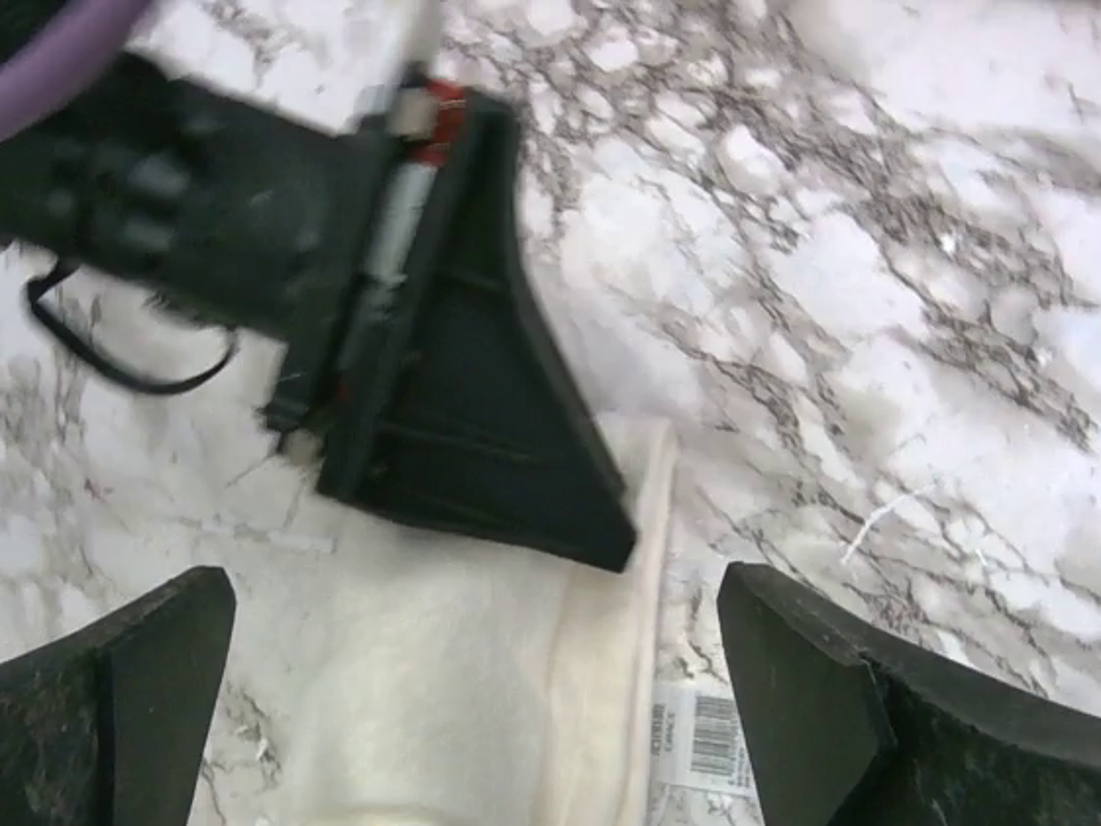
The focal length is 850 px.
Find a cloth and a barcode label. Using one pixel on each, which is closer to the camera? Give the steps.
Cloth: at (466, 770), depth ~ 20.4 cm
Barcode label: at (697, 750), depth ~ 25.1 cm
Comparison: 20.4 < 25.1
Answer: cloth
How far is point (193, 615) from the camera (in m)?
0.128
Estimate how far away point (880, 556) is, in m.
0.266
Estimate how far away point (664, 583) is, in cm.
27.4
